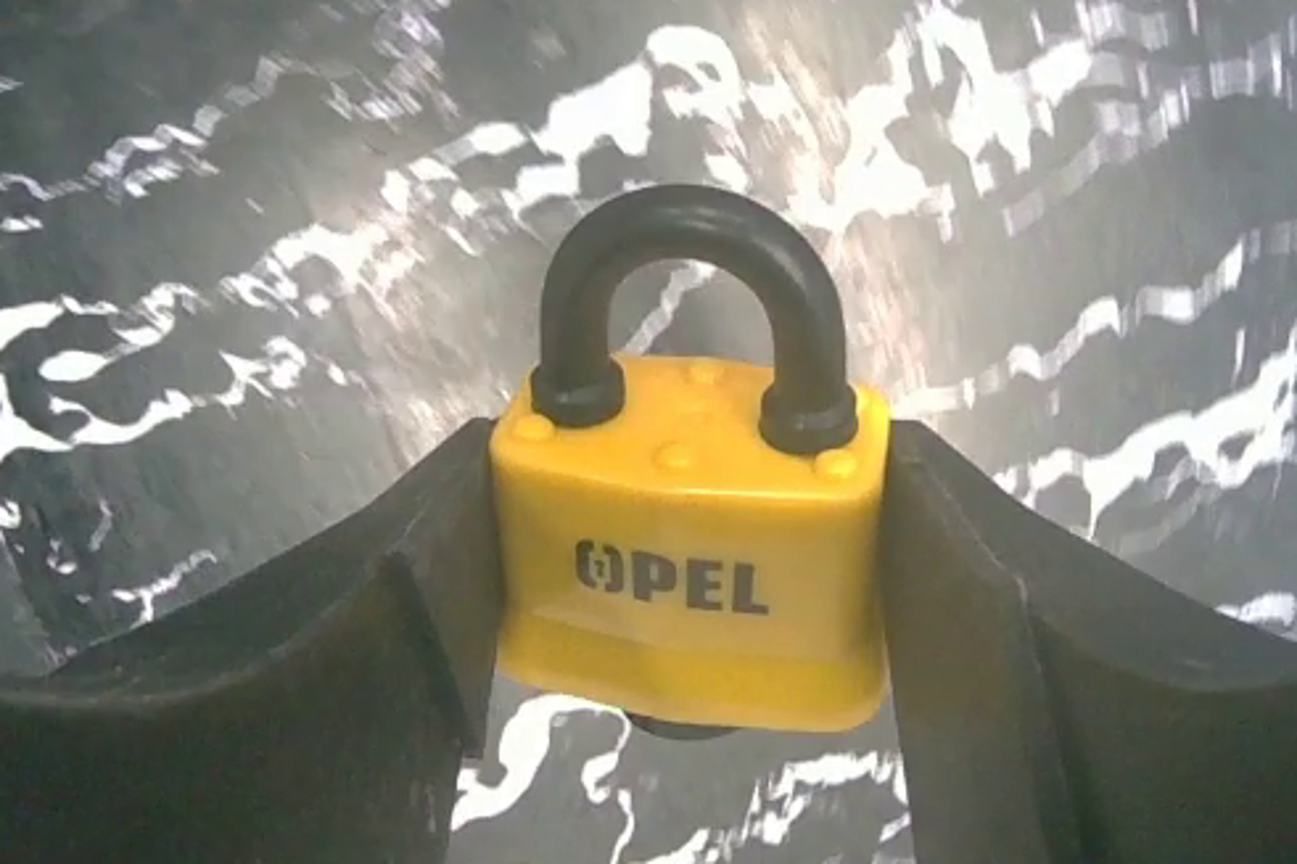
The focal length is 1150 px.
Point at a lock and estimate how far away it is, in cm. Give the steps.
Position in the image: (682, 466)
Endpoints: (492, 459), (886, 459)
Apparent size = 886 − 492 = 394 px
Physical size ≈ 4.3 cm
Depth = focal length × physical size / apparent size = 1150 × 4.3 / 394 = 12.6 cm
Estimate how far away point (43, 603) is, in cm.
29.1
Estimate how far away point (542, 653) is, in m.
0.134
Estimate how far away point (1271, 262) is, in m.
0.294
